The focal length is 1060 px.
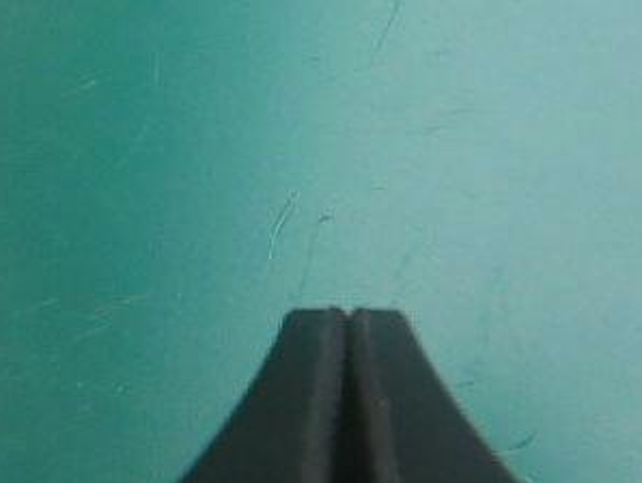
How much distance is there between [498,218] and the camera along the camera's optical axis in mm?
343

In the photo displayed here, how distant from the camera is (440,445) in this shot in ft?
0.300

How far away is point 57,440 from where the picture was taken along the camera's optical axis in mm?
349

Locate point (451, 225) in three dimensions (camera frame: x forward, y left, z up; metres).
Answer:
(0.344, -0.042, 0.005)

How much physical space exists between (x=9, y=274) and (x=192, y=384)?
73 mm

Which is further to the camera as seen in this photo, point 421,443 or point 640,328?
point 640,328

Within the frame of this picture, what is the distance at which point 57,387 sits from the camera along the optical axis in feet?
1.155

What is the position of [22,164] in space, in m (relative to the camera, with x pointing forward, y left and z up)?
(0.367, 0.102, 0.026)

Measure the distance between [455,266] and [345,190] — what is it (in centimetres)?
4.3

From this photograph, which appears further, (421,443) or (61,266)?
(61,266)

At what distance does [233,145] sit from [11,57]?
88 mm

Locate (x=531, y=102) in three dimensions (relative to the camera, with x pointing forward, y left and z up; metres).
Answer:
(0.348, -0.069, 0.046)

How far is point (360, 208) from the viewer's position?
349 mm

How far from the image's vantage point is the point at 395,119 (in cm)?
35.2

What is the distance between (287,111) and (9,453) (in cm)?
14.0

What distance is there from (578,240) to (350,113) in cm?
8.5

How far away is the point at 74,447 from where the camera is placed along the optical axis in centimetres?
34.8

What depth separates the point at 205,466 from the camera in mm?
88

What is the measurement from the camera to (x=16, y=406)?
1.157 feet

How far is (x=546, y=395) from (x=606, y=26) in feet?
0.399
